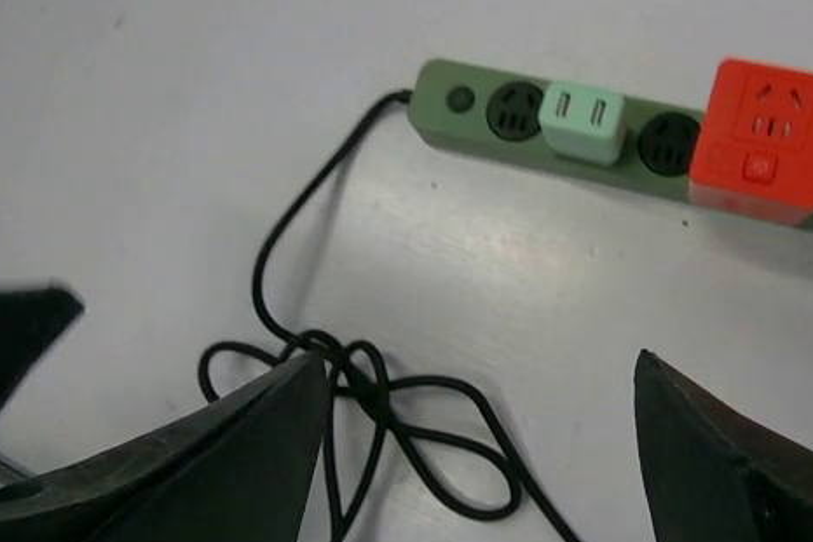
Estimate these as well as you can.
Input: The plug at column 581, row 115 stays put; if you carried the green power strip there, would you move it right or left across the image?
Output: right
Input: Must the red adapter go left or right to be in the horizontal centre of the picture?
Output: left
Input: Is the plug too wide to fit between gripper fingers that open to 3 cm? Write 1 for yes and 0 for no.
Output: 1
